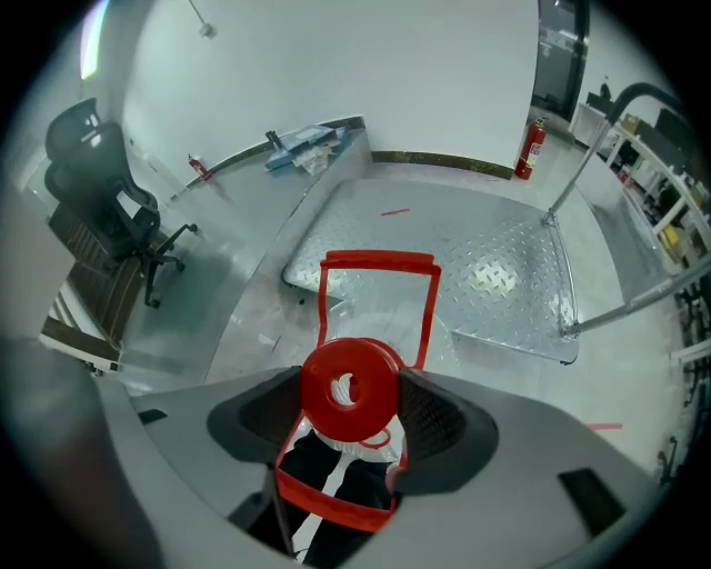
Q1. i need the depth for the spot at pixel 444,170
Options: 43 cm | 94 cm
A1. 94 cm

Q2. For the log: distance between the spot at pixel 444,170 and the spot at pixel 469,309?
Options: 106 cm | 60 cm
A2. 106 cm

Q3. Checking: how far is the spot at pixel 469,309 from my camera right now?
Options: 8 cm | 41 cm | 23 cm | 13 cm
A3. 41 cm

Q4. Tell me the distance from the camera to the spot at pixel 259,281.
Options: 239 cm | 59 cm | 118 cm | 483 cm
A4. 59 cm

Q5. Are the camera and the spot at pixel 422,246 less than 30 cm apart?
Options: No | Yes
A5. No

Q6. What distance is the spot at pixel 267,311 from the camera at?
Options: 132 cm | 66 cm
A6. 66 cm

Q7. How much farther than the spot at pixel 293,148 is the spot at pixel 446,155 from the camera?
Options: 42 cm | 27 cm | 17 cm
A7. 17 cm

